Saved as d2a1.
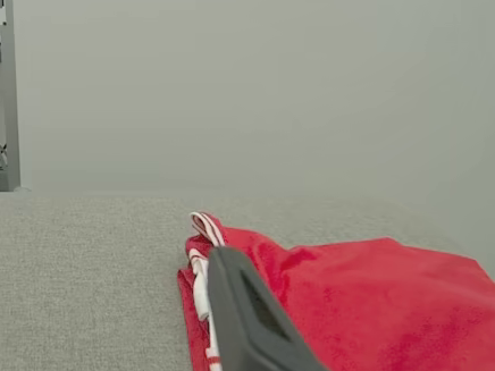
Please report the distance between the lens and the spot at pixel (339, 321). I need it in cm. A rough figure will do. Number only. 32
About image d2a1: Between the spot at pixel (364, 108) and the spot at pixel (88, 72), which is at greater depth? spot at pixel (364, 108)
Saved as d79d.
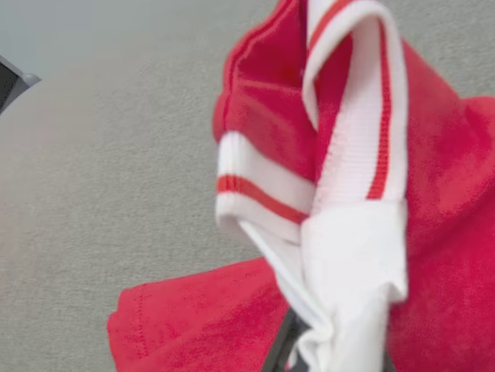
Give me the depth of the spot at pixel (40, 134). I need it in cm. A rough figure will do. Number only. 55
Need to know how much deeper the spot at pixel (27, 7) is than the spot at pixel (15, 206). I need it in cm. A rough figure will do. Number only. 52
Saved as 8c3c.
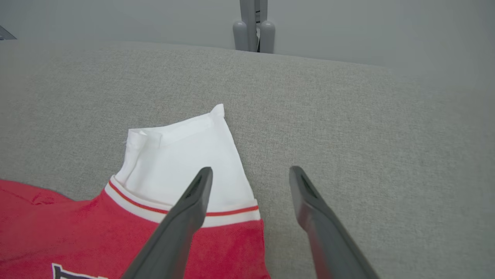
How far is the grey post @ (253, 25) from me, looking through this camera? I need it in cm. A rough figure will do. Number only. 51
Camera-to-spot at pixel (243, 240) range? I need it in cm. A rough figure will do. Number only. 17
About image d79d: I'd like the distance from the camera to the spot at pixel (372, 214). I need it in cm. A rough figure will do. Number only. 9
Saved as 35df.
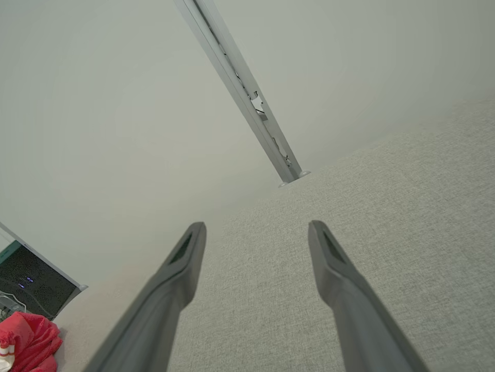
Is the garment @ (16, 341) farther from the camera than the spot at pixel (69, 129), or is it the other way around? spot at pixel (69, 129)
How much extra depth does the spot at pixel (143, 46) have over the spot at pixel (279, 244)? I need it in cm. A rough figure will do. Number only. 33
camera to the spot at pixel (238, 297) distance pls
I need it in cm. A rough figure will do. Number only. 28
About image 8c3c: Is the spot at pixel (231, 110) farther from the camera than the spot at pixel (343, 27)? No.
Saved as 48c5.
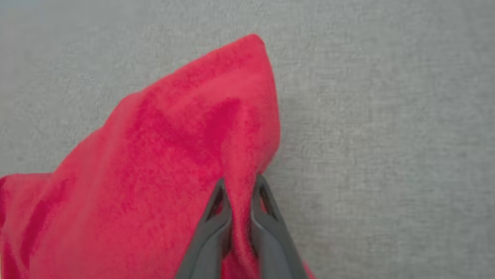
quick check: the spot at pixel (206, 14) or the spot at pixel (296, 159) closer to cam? spot at pixel (296, 159)
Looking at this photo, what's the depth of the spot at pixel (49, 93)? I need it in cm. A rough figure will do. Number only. 25
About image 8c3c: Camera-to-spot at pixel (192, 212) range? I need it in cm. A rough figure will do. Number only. 8
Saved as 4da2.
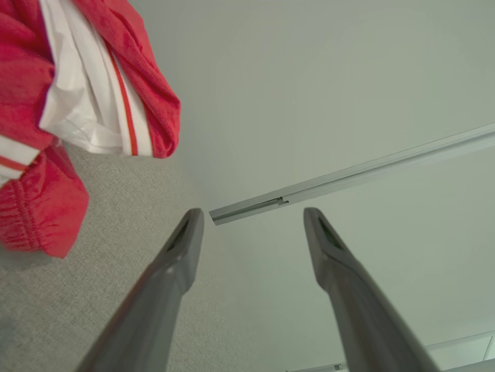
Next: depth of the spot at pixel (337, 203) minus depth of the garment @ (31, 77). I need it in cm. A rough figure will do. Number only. 71
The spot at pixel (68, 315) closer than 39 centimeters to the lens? Yes.
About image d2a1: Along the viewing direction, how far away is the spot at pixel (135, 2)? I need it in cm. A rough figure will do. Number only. 72
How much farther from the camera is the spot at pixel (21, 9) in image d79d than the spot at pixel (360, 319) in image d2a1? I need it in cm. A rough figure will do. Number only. 69
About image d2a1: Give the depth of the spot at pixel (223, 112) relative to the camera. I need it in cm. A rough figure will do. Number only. 81
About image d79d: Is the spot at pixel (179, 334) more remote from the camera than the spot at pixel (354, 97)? Yes.
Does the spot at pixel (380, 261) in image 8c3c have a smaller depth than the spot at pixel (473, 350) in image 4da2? Yes.
